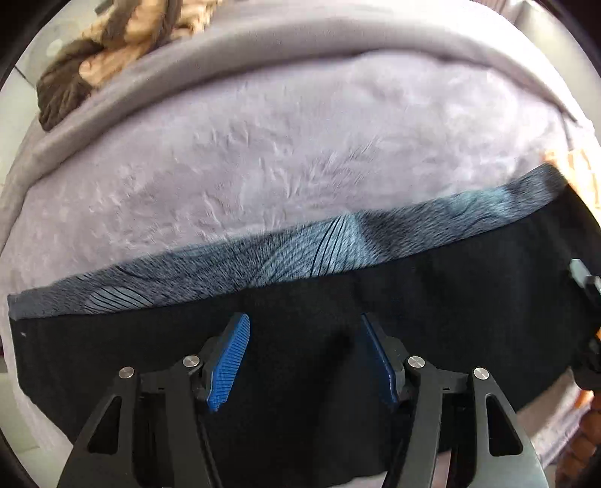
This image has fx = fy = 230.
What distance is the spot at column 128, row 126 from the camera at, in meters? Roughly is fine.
0.17 m

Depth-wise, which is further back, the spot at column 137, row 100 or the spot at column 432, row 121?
the spot at column 137, row 100

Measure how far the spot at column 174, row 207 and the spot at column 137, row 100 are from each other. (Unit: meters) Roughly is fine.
0.16 m

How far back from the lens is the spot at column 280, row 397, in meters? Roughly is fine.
0.11 m

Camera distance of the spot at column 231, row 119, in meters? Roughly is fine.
0.15 m

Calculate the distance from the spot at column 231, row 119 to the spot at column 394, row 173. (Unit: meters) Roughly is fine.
0.12 m

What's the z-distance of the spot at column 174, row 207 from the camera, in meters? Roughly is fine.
0.14 m

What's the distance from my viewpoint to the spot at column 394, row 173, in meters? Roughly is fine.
0.14 m

